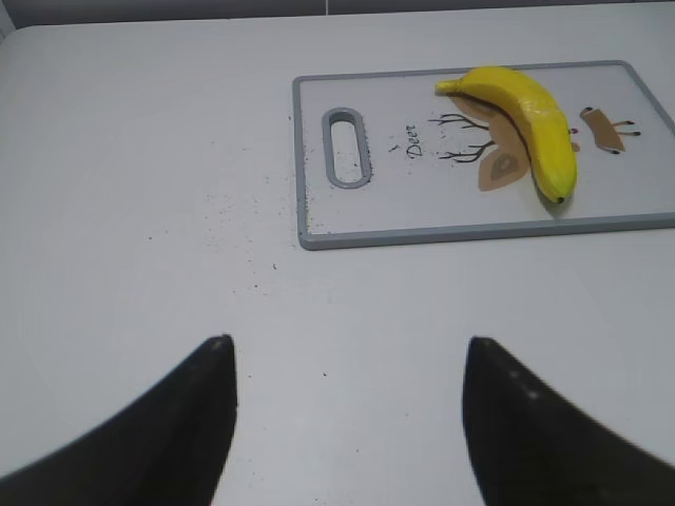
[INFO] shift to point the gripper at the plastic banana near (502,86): right by 15 cm, then up by 3 cm
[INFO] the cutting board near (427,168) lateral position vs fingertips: right by 7 cm
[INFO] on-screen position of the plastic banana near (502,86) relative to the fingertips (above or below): above
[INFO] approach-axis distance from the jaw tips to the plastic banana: 40 cm
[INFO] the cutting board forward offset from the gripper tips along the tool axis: 35 cm
